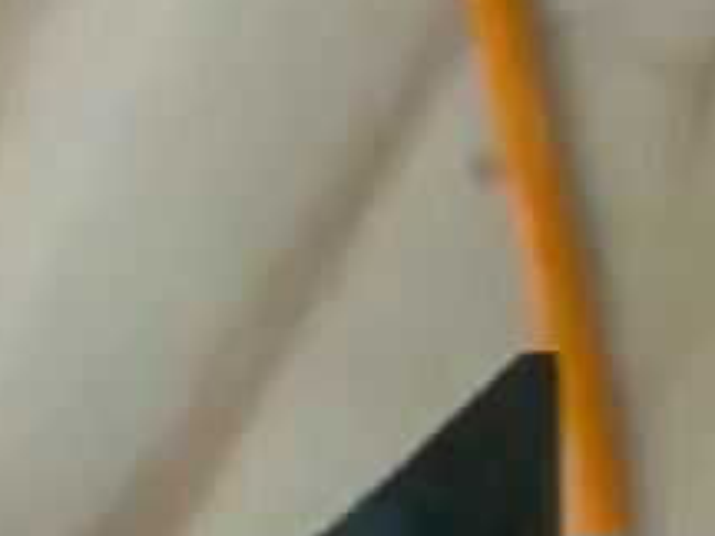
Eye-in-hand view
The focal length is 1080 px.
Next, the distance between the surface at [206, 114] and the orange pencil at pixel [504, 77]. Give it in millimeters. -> 48
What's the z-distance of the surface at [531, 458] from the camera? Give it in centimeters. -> 8.0
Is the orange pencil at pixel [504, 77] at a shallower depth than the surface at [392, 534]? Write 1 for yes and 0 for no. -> 0
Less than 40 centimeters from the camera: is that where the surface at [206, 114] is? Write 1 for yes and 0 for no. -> 1
